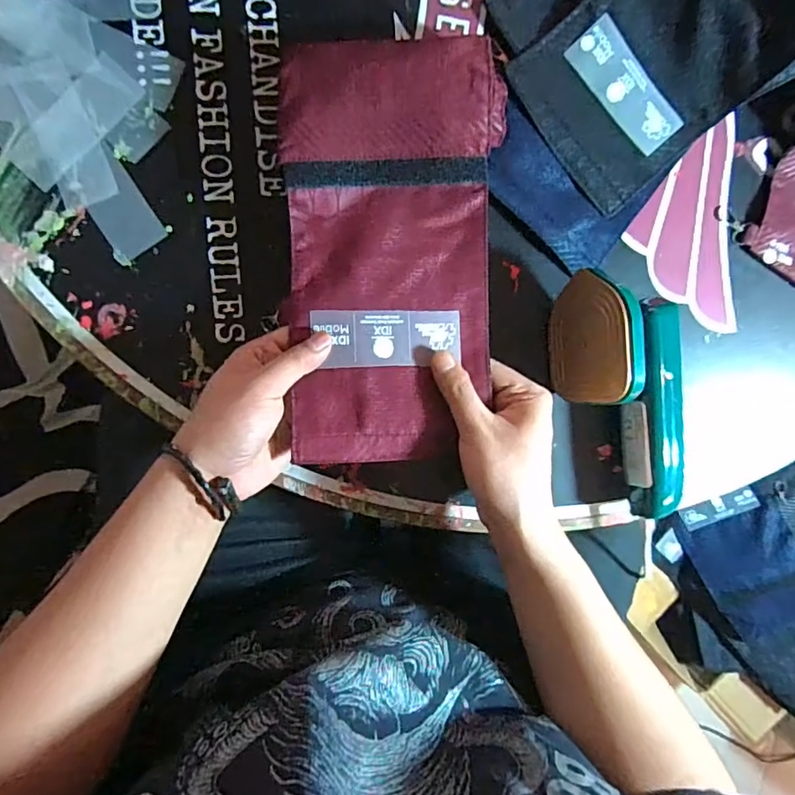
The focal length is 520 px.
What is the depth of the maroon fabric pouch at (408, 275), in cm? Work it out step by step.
Endpoints: (383, 40), (400, 462)
Actual span ≈ 29.0 cm
Apparent span = √((400 − 383)² + (462 − 40)²) = 422 px
Depth = focal length × actual span ÷ apparent span = 520 × 29.0 ÷ 422 = 35.7 cm
